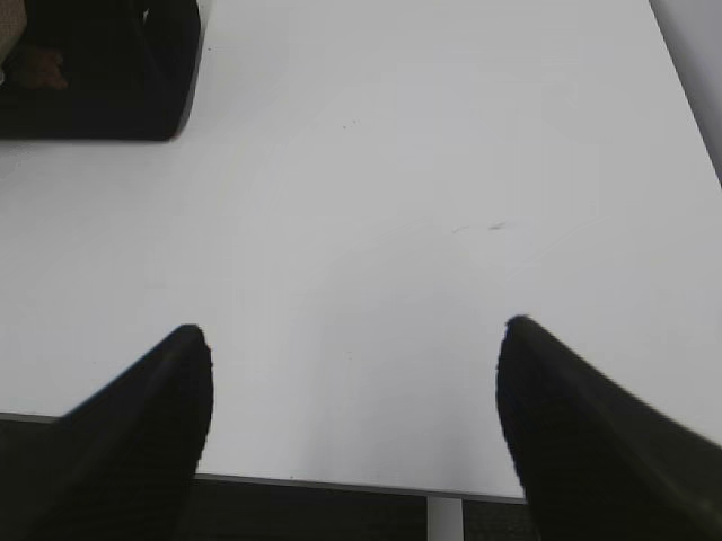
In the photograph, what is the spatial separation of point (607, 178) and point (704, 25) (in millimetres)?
219

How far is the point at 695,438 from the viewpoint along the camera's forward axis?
0.248ft

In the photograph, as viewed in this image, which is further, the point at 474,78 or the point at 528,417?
the point at 474,78

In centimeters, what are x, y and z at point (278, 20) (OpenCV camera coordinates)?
(-7.6, -20.4, 49.4)

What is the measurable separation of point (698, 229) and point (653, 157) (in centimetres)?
6.7

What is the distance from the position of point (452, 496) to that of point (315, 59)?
352 millimetres

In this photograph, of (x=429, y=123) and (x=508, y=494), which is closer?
(x=508, y=494)

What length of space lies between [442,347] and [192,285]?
0.540 feet

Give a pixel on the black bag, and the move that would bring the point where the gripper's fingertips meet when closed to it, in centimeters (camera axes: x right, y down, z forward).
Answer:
[102, 69], offset (-18.4, -15.4, 27.4)

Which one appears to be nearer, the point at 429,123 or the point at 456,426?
the point at 456,426

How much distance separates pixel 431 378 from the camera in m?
0.330

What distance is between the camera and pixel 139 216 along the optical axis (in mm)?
386

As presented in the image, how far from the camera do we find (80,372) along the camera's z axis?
1.075 feet

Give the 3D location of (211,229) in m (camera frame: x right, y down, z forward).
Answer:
(-0.104, -0.014, 0.381)

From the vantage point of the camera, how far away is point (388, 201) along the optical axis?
396 millimetres

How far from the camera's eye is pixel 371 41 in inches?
19.06

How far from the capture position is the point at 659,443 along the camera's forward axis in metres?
0.074

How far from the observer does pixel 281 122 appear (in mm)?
433
